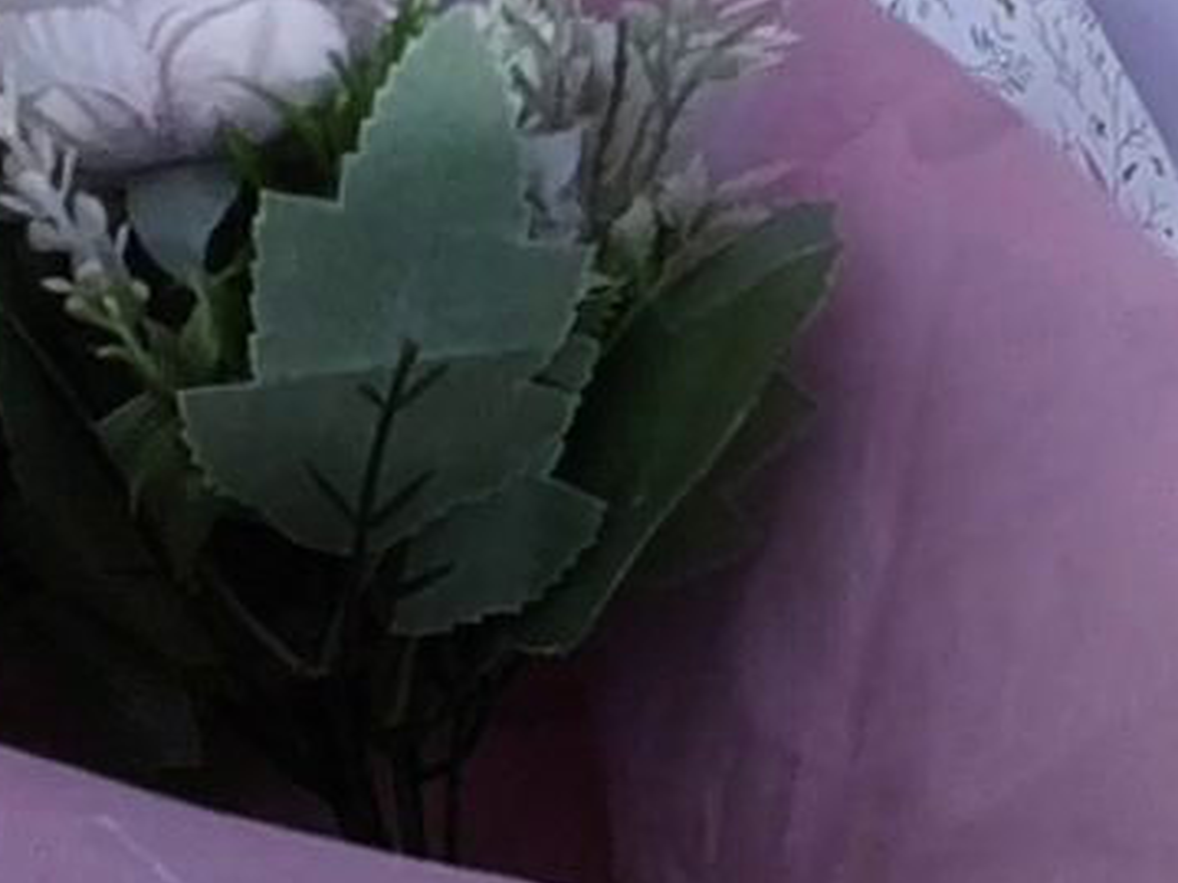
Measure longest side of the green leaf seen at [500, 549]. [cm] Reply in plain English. Roughly 2.9 cm at its longest.
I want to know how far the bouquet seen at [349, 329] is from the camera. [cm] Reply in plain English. The bouquet seen at [349, 329] sits about 11.6 cm away.
